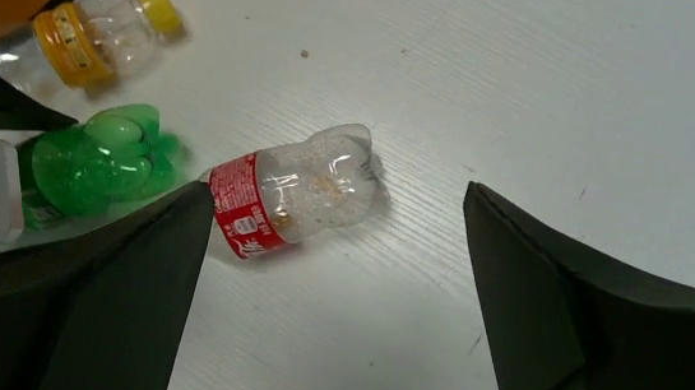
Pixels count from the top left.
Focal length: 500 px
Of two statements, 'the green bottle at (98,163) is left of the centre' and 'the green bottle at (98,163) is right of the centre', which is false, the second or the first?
the second
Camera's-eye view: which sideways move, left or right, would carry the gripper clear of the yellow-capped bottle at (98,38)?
right
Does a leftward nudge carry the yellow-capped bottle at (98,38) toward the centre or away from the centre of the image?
away from the centre
